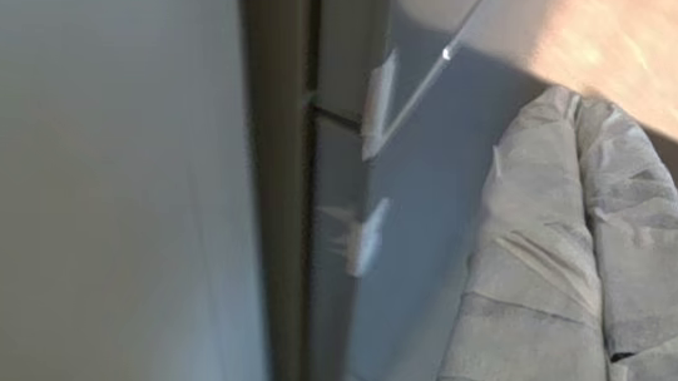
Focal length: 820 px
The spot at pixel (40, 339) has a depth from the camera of 515mm.
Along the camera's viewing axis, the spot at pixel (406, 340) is 1303mm out.
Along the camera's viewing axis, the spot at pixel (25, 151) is 426mm out.
